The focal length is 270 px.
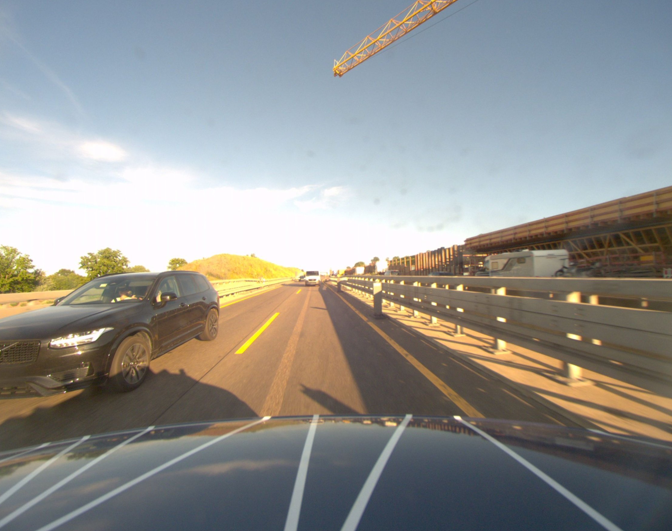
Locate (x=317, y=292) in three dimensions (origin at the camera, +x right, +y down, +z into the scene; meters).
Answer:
(-1.72, 2.44, 24.58)

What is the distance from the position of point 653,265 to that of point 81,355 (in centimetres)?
2661

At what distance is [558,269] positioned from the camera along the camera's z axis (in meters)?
16.5

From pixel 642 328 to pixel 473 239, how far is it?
29261 millimetres

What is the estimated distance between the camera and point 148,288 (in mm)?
4779

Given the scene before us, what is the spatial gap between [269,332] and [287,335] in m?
0.71

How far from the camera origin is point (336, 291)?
2417 cm

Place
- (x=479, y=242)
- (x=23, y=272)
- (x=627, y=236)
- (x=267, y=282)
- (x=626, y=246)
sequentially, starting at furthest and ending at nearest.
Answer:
(x=23, y=272) → (x=267, y=282) → (x=479, y=242) → (x=627, y=236) → (x=626, y=246)

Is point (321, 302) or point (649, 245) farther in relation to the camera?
point (649, 245)

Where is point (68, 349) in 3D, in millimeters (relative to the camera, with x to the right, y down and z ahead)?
(-3212, 1001, 3027)

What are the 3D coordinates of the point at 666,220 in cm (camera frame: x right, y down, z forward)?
(1904, -255, 1751)

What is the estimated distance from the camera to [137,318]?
408cm

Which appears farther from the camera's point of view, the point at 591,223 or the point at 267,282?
the point at 267,282

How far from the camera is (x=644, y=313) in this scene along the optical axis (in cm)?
278

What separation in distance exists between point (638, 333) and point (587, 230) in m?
18.1

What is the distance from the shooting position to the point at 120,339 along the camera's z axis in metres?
3.50

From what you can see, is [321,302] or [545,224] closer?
[321,302]

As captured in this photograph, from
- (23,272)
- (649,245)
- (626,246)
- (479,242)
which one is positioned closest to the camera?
(649,245)

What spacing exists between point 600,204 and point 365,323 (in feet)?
67.3

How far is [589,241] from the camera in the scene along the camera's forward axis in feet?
83.8

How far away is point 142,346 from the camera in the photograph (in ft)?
13.1

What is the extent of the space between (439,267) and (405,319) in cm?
3657

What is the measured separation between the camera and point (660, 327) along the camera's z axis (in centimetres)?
702
